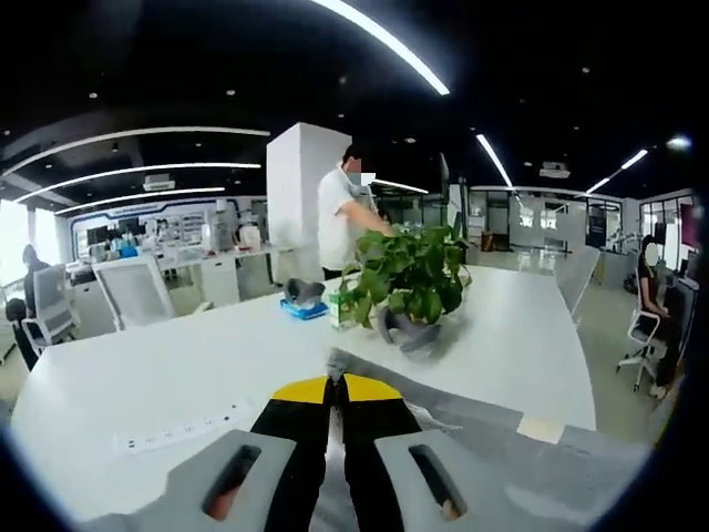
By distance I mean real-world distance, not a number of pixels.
Going straight from the point at (359, 380) to the point at (216, 290) covers 8.7 feet.
For the point at (216, 290) versus the point at (279, 114), the deeper object is the point at (279, 114).
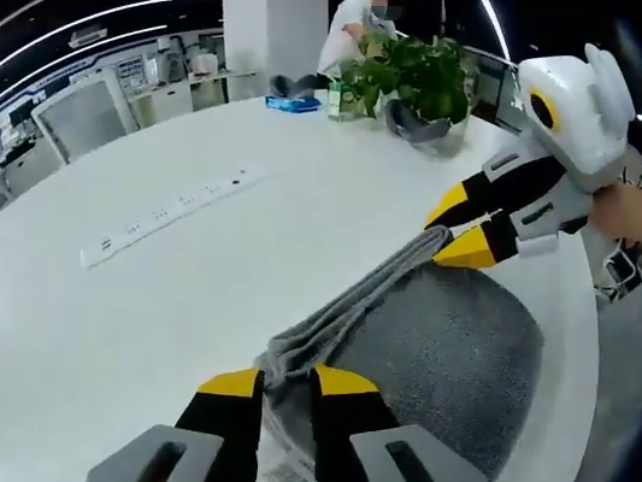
Going straight from the point at (310, 257) to the point at (187, 101) covers 8.3 feet.
For the point at (116, 201) versus the point at (84, 275), the deeper object is the point at (116, 201).
